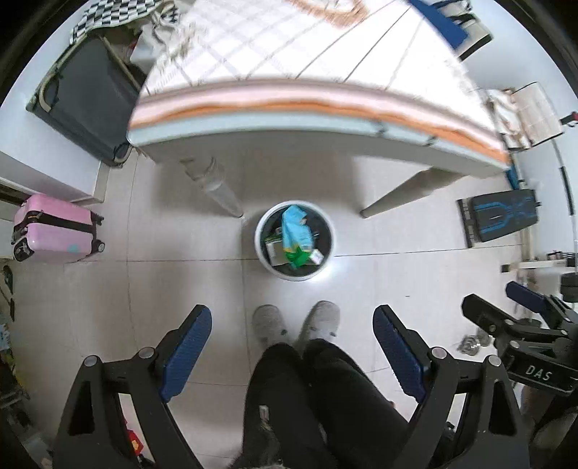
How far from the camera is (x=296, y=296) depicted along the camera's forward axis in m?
0.827

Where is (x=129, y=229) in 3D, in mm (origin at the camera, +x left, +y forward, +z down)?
(702, 795, -50)

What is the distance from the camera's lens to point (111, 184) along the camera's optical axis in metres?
0.810

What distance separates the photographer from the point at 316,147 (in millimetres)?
280

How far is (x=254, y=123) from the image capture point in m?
0.221

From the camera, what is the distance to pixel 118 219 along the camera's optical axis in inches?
31.31

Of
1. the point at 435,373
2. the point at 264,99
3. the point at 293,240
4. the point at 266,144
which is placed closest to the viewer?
the point at 435,373

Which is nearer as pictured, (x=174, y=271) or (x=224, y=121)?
(x=224, y=121)

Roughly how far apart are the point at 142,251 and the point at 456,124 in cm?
107.4

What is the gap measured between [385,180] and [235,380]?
1.103 metres

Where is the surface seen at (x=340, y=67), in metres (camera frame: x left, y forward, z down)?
(-0.073, 0.227, -0.240)

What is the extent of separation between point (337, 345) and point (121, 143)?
1.377 m

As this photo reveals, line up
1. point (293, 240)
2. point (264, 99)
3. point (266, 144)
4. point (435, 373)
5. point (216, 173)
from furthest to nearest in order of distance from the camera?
point (293, 240)
point (216, 173)
point (266, 144)
point (264, 99)
point (435, 373)

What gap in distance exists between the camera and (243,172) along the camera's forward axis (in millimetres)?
870

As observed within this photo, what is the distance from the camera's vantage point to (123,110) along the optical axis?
684mm

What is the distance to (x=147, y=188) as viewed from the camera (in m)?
0.825

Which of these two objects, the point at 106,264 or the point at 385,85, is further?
the point at 106,264

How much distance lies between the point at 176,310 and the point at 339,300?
65.9 cm

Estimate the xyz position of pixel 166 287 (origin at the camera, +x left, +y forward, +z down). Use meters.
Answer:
(0.491, 0.783, 0.188)

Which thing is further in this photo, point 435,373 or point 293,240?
point 293,240

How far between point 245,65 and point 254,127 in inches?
4.02

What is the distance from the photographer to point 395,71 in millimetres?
239

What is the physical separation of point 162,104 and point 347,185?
0.815m
